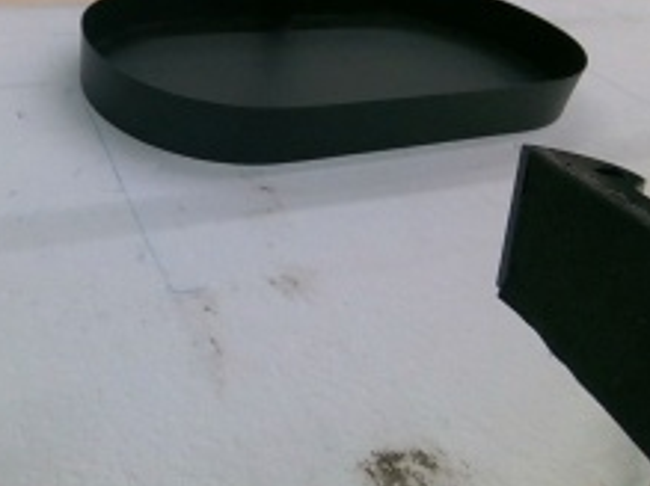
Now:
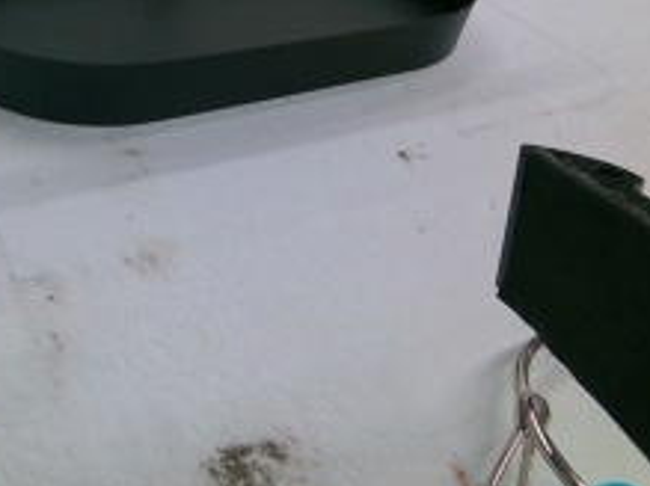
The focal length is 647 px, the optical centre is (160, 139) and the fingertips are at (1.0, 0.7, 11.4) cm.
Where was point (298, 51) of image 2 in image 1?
[418, 106]
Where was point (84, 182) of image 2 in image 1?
[225, 211]
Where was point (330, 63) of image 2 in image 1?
[446, 119]
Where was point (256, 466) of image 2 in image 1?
[410, 472]
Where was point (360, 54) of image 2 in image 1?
[474, 113]
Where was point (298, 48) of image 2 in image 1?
[418, 103]
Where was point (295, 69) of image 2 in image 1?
[413, 123]
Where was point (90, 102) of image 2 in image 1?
[224, 141]
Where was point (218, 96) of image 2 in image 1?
[340, 143]
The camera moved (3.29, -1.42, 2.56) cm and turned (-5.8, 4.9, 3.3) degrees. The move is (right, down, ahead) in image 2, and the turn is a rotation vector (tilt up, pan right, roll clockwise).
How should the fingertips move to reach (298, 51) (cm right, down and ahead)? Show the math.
Match in image 1: (418, 106)
Lens distortion: small
Corrected for the turn = (418, 106) rotated by (5.8, -4.9, -3.3) degrees = (354, 29)
Disparity in x = 354 - 298 = 56 px
Pixels from centre = 354 - 160 = 194 px
Depth = (focal length * move right - pixels from centre * move ahead) / disparity = (647 * 3.29 - 194 * 2.56) / 56 = (2128.63 - 496.64) / 56 = 1631.99 / 56 = 29.1 cm
Right of the camera = (x - centre x) * depth / focal length = (298 - 160) * 29.1 / 647 = 6.2 cm
Down from the camera = (y - centre y) * depth / focal length = (51 - 139) * 29.1 / 647 = -4.0 cm
From the fingertips = (right, down, depth) - fingertips = (6.2, -4.0, 29.1) - (1.0, 0.7, 11.4) = (5.2, -4.7, 17.7) cm
If I closed now, would that point be between the fingertips? no
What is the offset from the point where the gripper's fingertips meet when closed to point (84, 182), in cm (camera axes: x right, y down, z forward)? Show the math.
Match in image 1: (225, 211)
Lens distortion: small
Corrected for the turn = (225, 211) rotated by (5.8, -4.9, -3.3) degrees = (171, 143)
Disparity in x = 171 - 84 = 87 px
Pixels from centre = 171 - 160 = 11 px
Depth = (focal length * move right - pixels from centre * move ahead) / disparity = (647 * 3.29 - 11 * 2.56) / 87 = (2128.63 - 28.16) / 87 = 2100.47 / 87 = 24.1 cm
Right of the camera = (x - centre x) * depth / focal length = (84 - 160) * 24.1 / 647 = -2.8 cm
Down from the camera = (y - centre y) * depth / focal length = (182 - 139) * 24.1 / 647 = 1.6 cm
From the fingertips = (right, down, depth) - fingertips = (-2.8, 1.6, 24.1) - (1.0, 0.7, 11.4) = (-3.8, 0.9, 12.7) cm
If I closed now, would that point be between the fingertips? no
